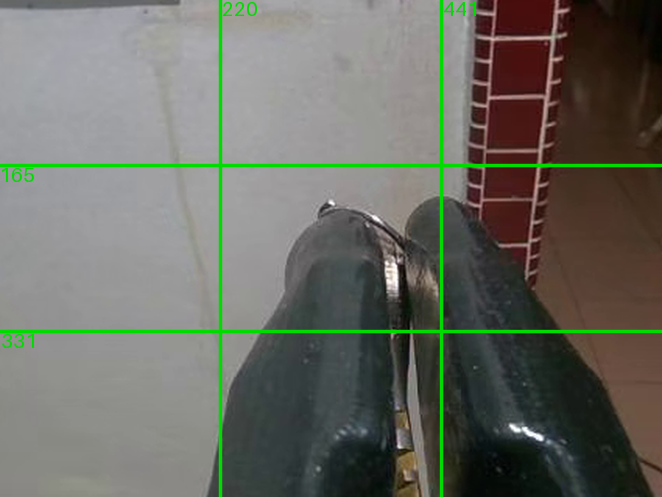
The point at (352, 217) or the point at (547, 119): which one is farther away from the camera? point at (547, 119)
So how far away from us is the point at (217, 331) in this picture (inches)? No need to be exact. 31
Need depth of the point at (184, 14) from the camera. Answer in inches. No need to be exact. 23
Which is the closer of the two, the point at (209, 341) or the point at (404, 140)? point at (404, 140)
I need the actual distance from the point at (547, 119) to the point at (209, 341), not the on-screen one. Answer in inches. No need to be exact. 19
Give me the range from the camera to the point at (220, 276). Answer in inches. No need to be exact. 29
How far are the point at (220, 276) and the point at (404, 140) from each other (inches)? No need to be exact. 11
